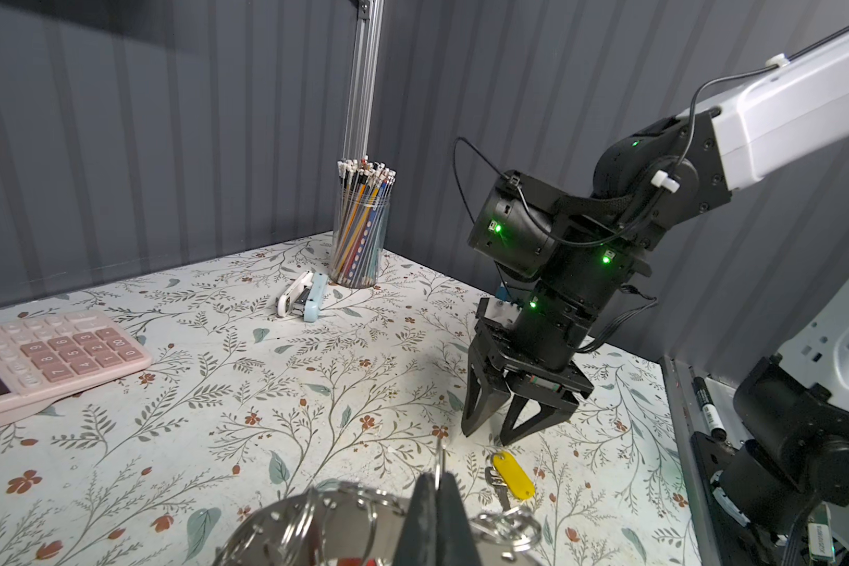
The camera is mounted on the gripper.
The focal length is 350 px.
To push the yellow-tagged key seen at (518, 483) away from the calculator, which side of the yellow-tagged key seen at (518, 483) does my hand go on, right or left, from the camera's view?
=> left
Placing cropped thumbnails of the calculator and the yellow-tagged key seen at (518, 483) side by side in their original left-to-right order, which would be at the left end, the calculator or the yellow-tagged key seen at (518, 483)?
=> the calculator
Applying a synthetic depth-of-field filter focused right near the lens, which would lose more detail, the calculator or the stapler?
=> the stapler
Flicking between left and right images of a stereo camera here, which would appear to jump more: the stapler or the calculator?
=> the calculator
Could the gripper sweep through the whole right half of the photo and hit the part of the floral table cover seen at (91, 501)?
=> no
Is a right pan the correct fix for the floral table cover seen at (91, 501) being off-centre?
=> no
